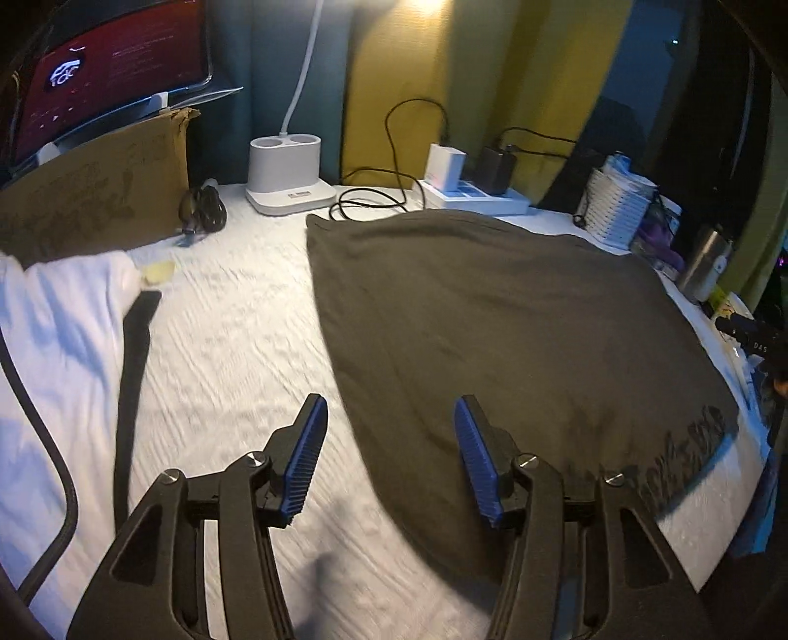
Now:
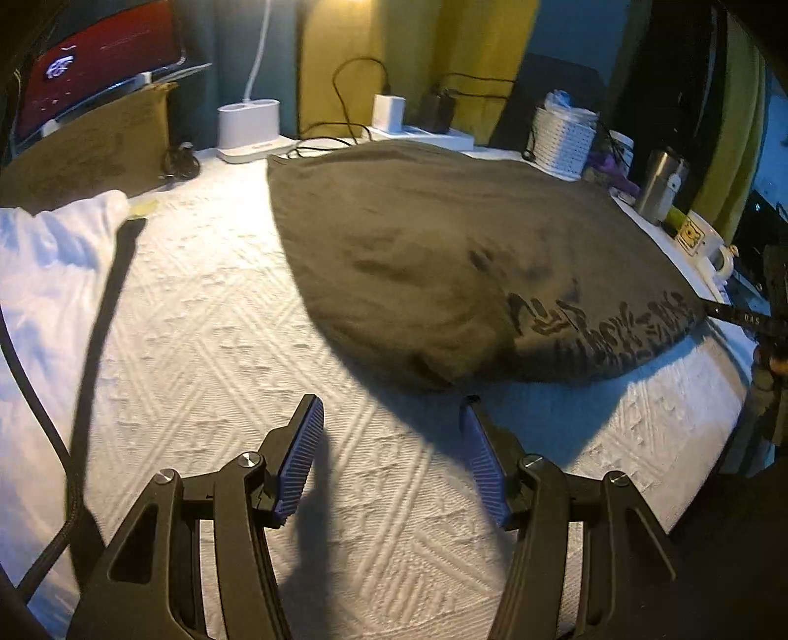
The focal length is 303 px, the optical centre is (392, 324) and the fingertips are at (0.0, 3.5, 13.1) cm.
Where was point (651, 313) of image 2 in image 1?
[690, 439]
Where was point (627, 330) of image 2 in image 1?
[667, 467]
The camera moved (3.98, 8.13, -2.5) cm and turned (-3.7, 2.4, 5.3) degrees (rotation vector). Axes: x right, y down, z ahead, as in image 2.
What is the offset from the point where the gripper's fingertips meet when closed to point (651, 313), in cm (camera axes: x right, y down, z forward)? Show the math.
In image 1: (690, 439)
Lens distortion: too large to triangulate
Depth by eye ≈ 20.9 cm
Right of the camera ≈ 24.8 cm
Down from the camera ≈ -1.1 cm
Offset = (right, down, depth) - fingertips = (24.8, -1.1, 20.9) - (0.0, 3.5, 13.1) = (24.8, -4.6, 7.8) cm
Is that point where the fingertips would close? no
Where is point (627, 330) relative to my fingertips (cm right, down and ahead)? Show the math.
In image 1: (667, 467)
Lens distortion: too large to triangulate
Depth by eye ≈ 18.8 cm
Right of the camera ≈ 18.8 cm
Down from the camera ≈ 0.4 cm
Offset = (right, down, depth) - fingertips = (18.8, 0.4, 18.8) - (0.0, 3.5, 13.1) = (18.8, -3.1, 5.7) cm
Is that point where the fingertips would close? no
